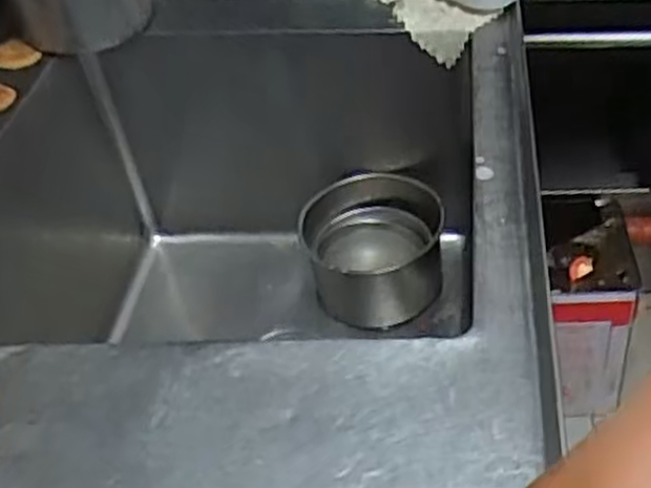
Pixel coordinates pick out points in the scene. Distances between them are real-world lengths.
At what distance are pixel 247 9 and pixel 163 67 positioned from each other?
144mm

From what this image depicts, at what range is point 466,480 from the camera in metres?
0.58

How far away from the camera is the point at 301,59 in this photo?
1.09 meters

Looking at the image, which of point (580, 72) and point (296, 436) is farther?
point (580, 72)

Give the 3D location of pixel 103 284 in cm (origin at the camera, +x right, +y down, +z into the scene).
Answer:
(-33.4, 6.2, 136.2)

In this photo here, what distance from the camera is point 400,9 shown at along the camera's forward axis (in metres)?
1.05

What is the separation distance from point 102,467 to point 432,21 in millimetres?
676

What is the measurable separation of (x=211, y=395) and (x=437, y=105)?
590mm

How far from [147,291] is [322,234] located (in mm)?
326

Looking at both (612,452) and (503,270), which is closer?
(612,452)

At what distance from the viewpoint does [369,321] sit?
1.16 m

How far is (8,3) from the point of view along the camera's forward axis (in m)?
1.02

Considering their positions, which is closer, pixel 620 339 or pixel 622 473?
pixel 622 473

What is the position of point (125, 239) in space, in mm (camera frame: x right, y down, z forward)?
(-295, -8, 1327)

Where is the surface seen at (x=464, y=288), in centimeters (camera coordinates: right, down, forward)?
(22.3, 7.1, 130.6)

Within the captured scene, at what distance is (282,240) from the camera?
1287 millimetres

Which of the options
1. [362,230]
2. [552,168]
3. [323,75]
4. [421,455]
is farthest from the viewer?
[552,168]

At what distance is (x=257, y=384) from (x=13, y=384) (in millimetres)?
190

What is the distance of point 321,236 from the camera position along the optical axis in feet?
4.00

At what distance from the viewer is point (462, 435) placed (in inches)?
23.81

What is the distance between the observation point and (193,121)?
1.19m

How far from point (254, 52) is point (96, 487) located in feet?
2.07

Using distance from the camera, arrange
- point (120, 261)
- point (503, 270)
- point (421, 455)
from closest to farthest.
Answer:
point (421, 455) < point (503, 270) < point (120, 261)
